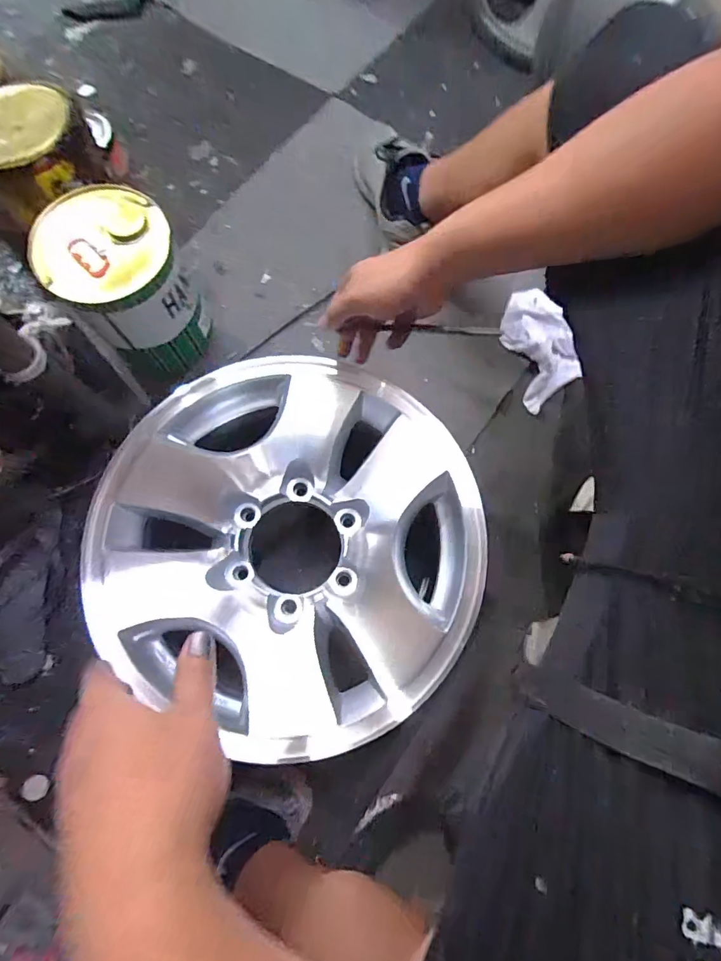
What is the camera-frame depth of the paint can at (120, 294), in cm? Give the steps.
Opposite edges: (45, 207), (205, 354)
True size across the view ~ 30.6 cm
Size in pixels = sqrt((205 - 45)**2 + (354 - 207)**2) = 217 px
Focal length ~ 470 px
Depth = focal length * true size / size in pixels = 470 * 30.6 / 217 = 66.3 cm
